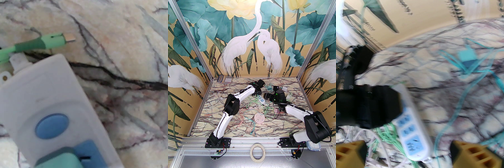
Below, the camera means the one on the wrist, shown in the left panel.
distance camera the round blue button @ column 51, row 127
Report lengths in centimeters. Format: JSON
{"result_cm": 10.1}

